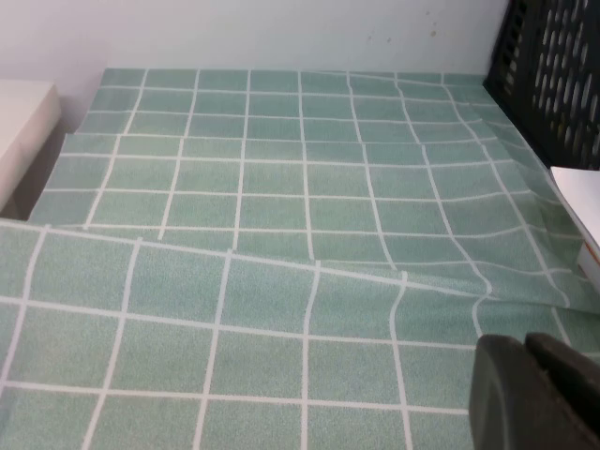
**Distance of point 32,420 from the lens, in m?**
Around 0.261 m.

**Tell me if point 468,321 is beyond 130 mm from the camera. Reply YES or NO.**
YES

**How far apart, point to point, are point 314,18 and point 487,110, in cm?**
About 18.3 cm.

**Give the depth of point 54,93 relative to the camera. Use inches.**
21.2 in or so.

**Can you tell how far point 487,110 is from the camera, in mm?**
I'd estimate 534 mm.

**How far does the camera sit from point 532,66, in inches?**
19.3 in or so.

